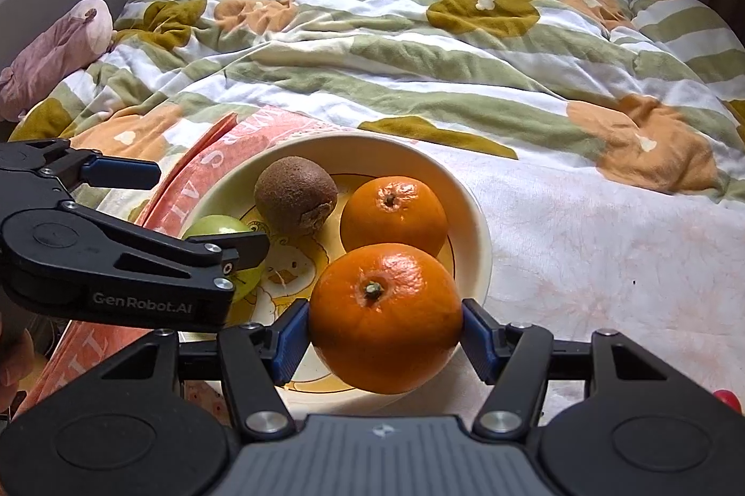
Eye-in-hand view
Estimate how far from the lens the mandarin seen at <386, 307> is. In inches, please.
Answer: 4.4 inches
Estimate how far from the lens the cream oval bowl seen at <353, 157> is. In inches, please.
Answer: 11.6 inches
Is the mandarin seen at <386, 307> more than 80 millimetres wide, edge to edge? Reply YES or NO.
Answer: NO
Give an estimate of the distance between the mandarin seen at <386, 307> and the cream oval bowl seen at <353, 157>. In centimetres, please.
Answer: 19.8 centimetres
